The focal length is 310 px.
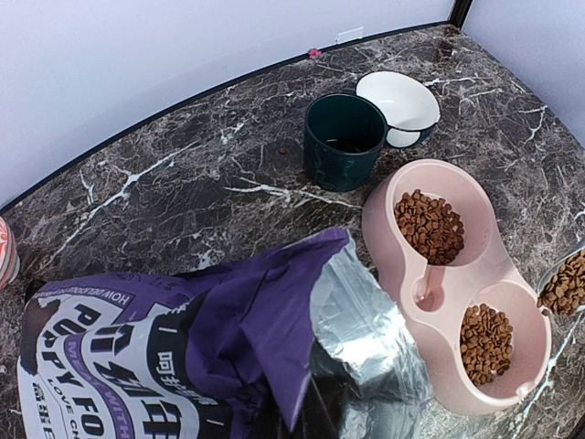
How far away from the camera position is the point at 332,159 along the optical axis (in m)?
0.31

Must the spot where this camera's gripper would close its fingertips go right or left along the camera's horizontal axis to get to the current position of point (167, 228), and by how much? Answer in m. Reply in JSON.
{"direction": "left", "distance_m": 0.141}

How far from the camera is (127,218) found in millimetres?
360

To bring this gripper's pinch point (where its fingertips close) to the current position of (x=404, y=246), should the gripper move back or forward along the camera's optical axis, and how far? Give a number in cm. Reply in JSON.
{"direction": "forward", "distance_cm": 19.5}

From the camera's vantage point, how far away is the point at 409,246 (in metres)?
0.29

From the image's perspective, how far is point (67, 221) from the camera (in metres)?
0.36

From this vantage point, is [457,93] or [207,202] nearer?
[207,202]

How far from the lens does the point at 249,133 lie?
16.19 inches

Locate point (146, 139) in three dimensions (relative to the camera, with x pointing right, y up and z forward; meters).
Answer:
(-0.199, 0.117, 0.412)

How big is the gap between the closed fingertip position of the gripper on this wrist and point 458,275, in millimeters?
247

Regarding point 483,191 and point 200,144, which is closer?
point 483,191

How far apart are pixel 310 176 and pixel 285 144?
0.211 feet

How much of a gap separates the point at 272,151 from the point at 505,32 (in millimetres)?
650

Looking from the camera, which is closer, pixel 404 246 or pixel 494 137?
pixel 404 246

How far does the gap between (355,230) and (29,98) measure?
0.46 meters

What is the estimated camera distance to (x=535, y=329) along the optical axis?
257 mm

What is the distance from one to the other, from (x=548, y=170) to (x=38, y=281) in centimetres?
78.7

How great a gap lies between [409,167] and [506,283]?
0.552 feet

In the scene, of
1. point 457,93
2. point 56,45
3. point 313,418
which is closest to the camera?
point 313,418

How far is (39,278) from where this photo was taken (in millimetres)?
323

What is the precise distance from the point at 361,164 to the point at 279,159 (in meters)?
0.12

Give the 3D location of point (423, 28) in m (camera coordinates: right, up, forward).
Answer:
(0.305, 0.423, 0.556)

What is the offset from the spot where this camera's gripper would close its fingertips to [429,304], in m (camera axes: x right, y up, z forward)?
(0.135, -0.025, 0.180)

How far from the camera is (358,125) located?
354 mm

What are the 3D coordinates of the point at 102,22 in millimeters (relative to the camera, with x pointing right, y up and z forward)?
(-225, 245, 288)

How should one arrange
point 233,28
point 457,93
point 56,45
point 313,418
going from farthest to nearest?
point 457,93
point 233,28
point 56,45
point 313,418

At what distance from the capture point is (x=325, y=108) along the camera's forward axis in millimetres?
336
